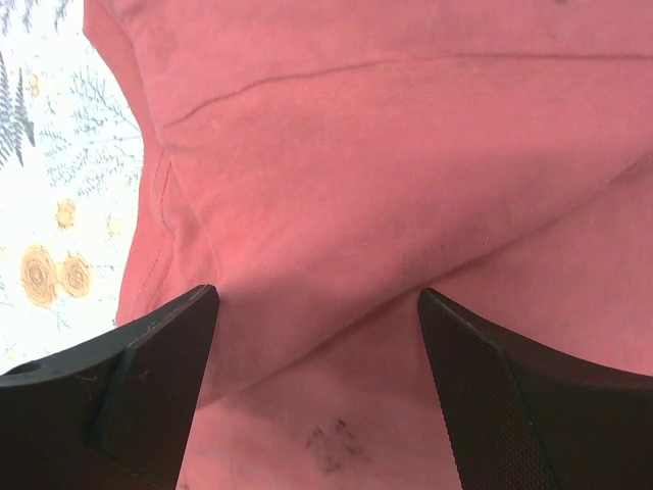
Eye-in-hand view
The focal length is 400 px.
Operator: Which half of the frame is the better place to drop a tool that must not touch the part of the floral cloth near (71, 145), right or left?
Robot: right
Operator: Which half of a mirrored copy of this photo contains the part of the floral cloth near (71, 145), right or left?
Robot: right
